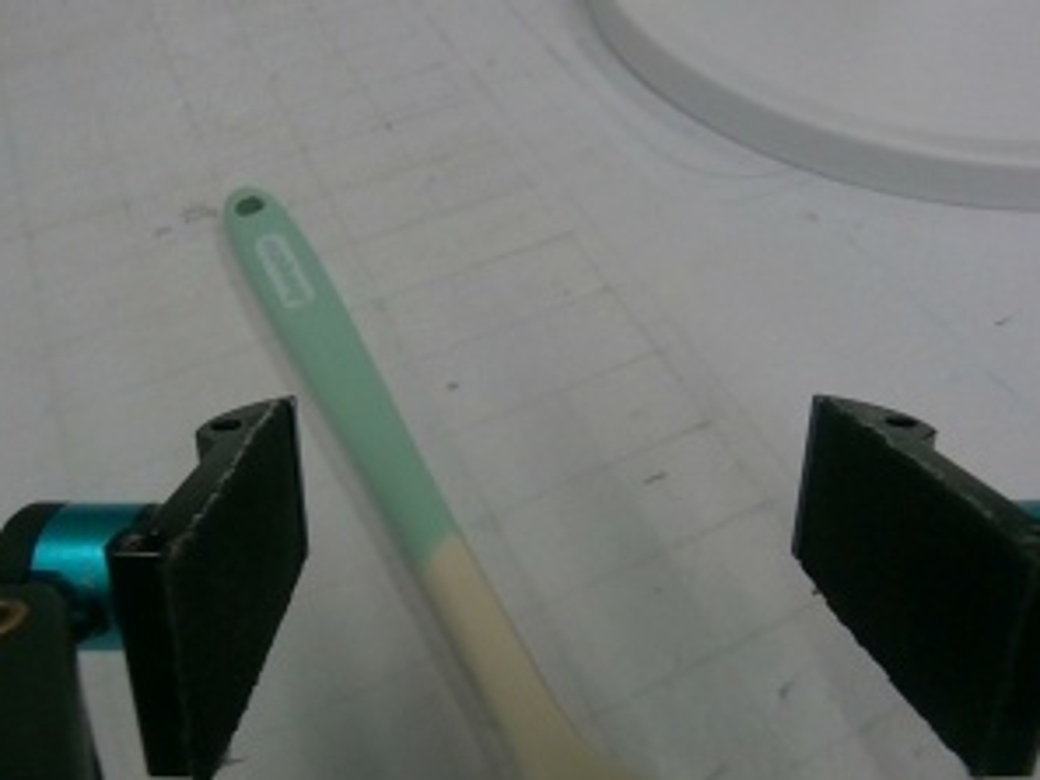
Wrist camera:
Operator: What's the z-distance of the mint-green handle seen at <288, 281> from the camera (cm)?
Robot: About 17.1 centimeters.
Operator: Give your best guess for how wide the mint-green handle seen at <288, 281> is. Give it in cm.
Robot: About 1.4 centimeters.
